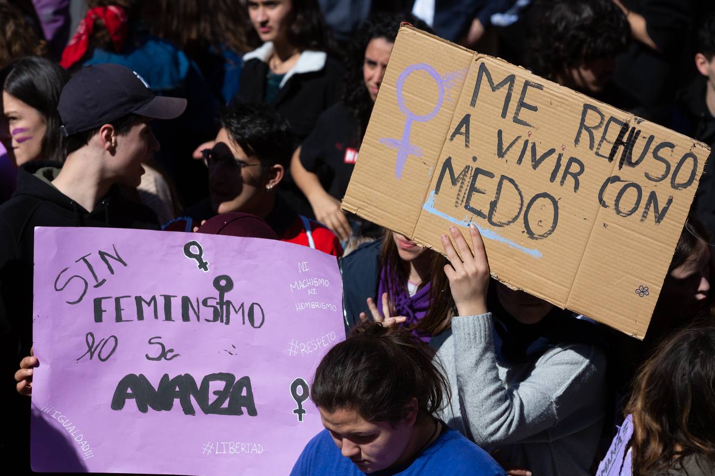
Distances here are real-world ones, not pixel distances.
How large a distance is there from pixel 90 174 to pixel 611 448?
8.42 ft

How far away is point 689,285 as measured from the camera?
5.98 m

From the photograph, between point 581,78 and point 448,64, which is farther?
point 581,78

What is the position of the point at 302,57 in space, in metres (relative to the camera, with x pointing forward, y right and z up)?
(11.05, -0.36, 1.19)

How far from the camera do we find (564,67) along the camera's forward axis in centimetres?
977

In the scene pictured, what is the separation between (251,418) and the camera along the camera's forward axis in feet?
18.9

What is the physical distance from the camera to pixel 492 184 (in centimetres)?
509

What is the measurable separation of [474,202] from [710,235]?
5.24 feet

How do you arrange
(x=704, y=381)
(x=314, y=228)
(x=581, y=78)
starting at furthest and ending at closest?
(x=581, y=78) > (x=314, y=228) > (x=704, y=381)

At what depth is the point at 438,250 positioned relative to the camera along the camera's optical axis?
5168 millimetres

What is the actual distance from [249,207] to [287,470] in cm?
254

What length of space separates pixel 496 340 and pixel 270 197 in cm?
277

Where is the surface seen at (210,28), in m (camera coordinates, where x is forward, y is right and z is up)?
(12.37, -1.09, 1.55)

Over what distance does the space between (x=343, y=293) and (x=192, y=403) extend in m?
1.44

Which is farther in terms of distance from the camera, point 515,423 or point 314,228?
point 314,228

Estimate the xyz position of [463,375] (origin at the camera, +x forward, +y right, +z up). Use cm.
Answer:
(519, 33, -43)

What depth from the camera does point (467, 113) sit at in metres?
5.11

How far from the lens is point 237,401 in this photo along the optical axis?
18.9 feet

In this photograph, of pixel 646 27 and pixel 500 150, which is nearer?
pixel 500 150

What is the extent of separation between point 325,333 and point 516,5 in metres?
6.82

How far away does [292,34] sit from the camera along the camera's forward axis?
11.2 m

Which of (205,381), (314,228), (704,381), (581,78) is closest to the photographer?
(704,381)

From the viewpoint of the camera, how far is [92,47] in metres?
10.7
